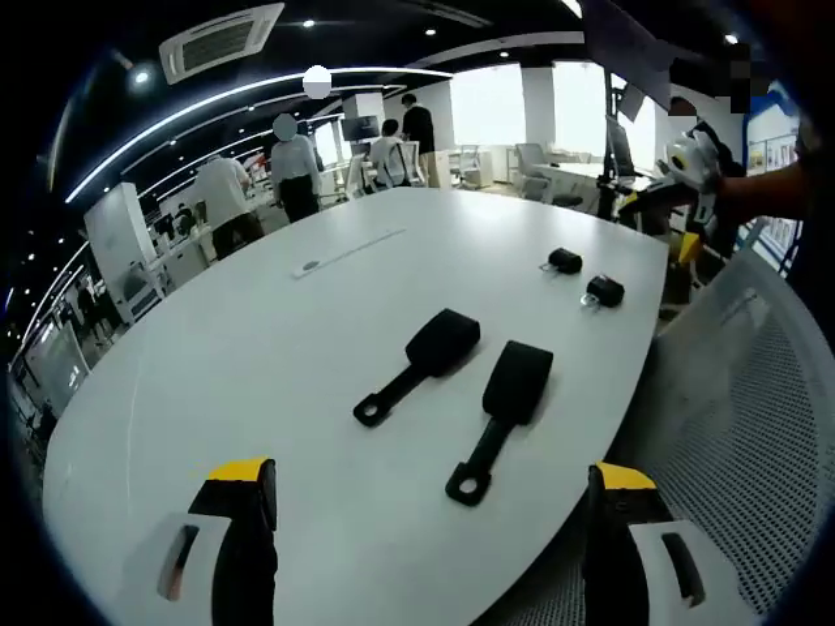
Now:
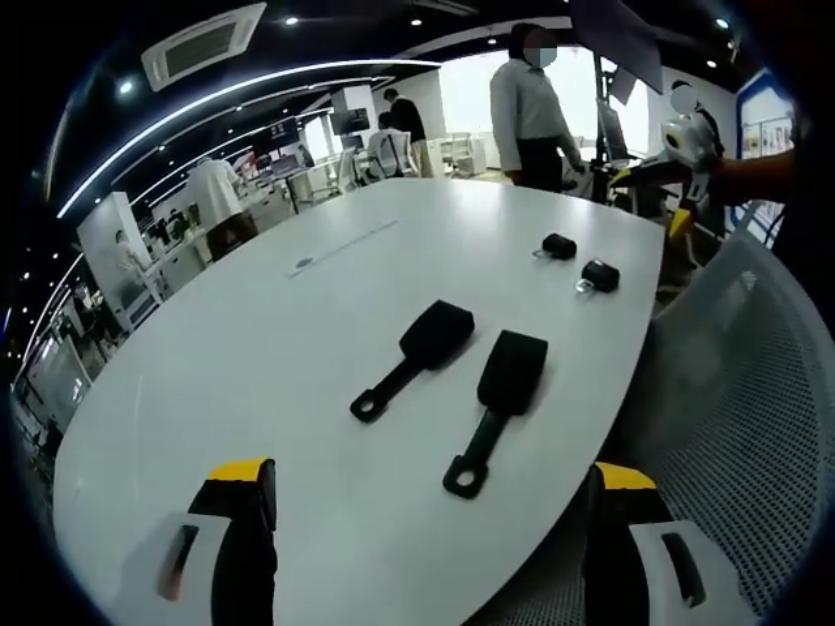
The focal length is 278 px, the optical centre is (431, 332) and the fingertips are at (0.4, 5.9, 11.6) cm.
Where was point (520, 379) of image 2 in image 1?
[525, 389]
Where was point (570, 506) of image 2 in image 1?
[572, 516]
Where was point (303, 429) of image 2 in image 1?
[304, 433]
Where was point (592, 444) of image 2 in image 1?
[594, 456]
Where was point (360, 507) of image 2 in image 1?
[360, 513]
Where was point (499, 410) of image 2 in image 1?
[503, 419]
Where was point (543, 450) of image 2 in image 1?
[546, 460]
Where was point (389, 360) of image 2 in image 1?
[394, 366]
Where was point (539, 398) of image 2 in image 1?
[543, 408]
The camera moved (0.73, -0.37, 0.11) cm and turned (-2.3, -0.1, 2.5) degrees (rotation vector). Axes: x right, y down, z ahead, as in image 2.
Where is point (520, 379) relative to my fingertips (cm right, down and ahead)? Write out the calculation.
Same point in image 1: (525, 389)
Lens distortion: small
Without the rotation = (525, 389) rotated by (2.3, 0.1, -2.5) degrees = (527, 373)
Disparity in x = 527 - 520 = 7 px, too small to triangulate
Depth ≈ 22.7 cm
Right of the camera ≈ 7.7 cm
Down from the camera ≈ 4.0 cm
Offset = (right, down, depth) - fingertips = (7.7, 4.0, 22.7) - (0.4, 5.9, 11.6) = (7.3, -1.9, 11.1) cm
If I closed now, would that point be between the fingertips? no
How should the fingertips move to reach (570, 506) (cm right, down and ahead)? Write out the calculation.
Same point in image 1: (572, 516)
Lens distortion: too large to triangulate
Depth ≈ 16.8 cm
Right of the camera ≈ 11.1 cm
Down from the camera ≈ 13.8 cm
Offset = (right, down, depth) - fingertips = (11.1, 13.8, 16.8) - (0.4, 5.9, 11.6) = (10.7, 7.9, 5.2) cm
If I closed now, would that point be between the fingertips? no
